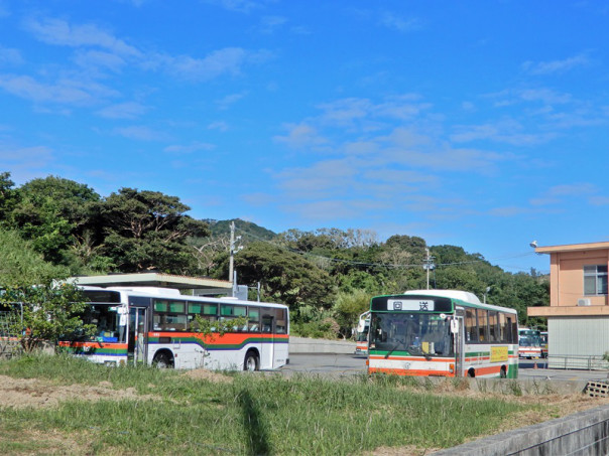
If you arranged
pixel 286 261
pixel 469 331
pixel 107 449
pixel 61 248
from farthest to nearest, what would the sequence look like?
pixel 286 261
pixel 61 248
pixel 469 331
pixel 107 449

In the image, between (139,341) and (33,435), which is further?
(139,341)

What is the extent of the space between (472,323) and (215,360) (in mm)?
8955

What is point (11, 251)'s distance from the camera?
108 ft

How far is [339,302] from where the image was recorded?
6003cm

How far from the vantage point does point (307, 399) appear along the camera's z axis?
1178cm

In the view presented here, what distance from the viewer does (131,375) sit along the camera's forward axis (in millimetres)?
14049

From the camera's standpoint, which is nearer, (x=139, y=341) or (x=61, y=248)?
(x=139, y=341)

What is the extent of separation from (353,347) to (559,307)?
18.0m

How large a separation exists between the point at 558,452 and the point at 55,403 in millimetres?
6959

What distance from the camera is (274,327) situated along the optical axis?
28.2m

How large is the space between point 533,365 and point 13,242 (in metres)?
31.9

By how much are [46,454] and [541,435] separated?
16.3 ft

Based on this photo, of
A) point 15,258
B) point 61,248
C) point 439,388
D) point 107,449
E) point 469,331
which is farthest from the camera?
point 61,248

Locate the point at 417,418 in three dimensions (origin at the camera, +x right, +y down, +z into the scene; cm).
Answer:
(163, 274, 1001)

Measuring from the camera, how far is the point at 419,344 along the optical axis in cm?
1811

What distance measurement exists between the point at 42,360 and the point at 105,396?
5.69 metres

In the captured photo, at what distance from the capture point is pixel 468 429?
894 centimetres

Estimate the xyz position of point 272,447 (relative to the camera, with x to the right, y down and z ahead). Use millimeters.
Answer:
(-349, 2414, 7649)

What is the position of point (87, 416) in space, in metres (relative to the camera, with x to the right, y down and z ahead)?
(-2.82, 2.44, 9.03)

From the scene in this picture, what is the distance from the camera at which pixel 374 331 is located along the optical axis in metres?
18.7

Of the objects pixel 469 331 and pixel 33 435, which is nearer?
pixel 33 435

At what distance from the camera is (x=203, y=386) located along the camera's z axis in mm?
13001
